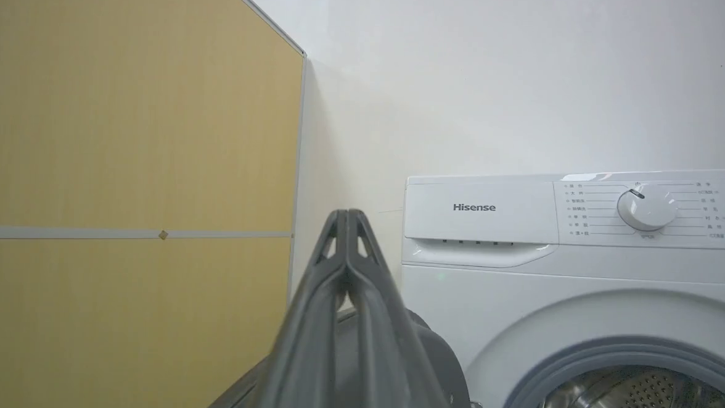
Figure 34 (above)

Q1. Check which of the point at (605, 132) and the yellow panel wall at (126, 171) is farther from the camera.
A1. the point at (605, 132)

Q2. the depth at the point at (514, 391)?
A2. 401 millimeters

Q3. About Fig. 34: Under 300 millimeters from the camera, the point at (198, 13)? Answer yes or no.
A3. no

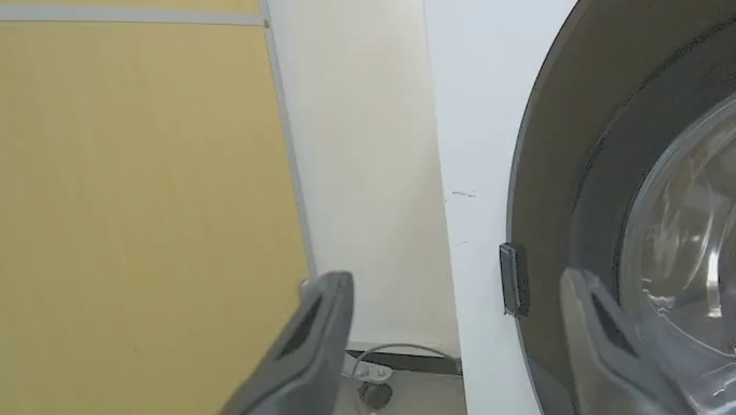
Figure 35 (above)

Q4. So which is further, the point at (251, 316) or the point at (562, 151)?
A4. the point at (251, 316)

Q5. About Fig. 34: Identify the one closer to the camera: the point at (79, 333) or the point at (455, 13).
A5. the point at (79, 333)

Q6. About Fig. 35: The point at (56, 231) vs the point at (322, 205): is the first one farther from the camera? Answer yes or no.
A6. no

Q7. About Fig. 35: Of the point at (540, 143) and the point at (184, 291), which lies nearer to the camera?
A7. the point at (540, 143)

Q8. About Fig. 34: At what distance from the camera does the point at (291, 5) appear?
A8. 1116 millimeters

